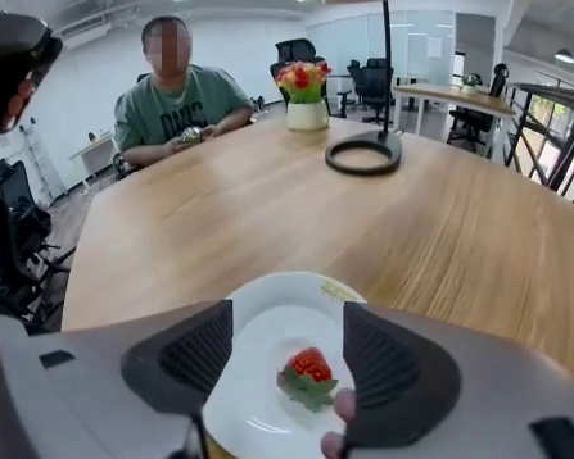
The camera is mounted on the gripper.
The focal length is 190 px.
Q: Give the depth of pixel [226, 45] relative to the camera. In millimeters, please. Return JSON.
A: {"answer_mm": 3452}
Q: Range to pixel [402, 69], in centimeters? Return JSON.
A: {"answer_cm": 324.2}
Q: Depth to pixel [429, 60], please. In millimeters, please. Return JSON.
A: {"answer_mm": 2726}
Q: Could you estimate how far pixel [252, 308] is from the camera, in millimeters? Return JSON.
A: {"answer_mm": 165}
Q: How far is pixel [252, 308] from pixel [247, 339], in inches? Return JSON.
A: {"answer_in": 1.0}
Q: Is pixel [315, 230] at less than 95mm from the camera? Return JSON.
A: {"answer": false}
